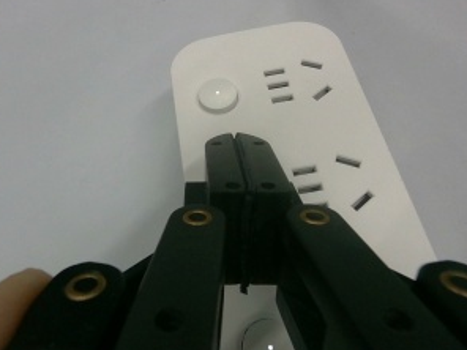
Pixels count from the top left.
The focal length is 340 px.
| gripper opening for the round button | 1.5 cm |
